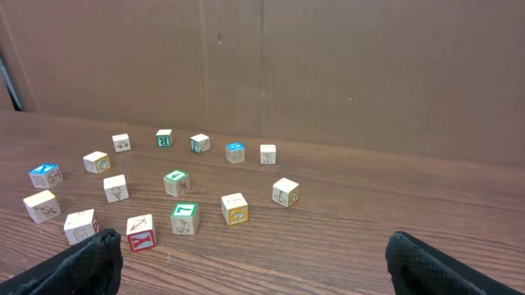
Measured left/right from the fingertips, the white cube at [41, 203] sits 12.0 in to the left.
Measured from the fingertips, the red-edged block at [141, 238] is 11.0 in away.
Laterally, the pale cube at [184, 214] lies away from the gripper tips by 3.9 in to the left.
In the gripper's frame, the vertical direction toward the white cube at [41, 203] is down.
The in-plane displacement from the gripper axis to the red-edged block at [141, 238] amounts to 5.7 in to the left and 6.5 in down.
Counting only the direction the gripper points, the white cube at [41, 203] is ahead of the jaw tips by 8.9 in.
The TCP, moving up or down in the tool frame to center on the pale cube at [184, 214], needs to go 6.0 in down.
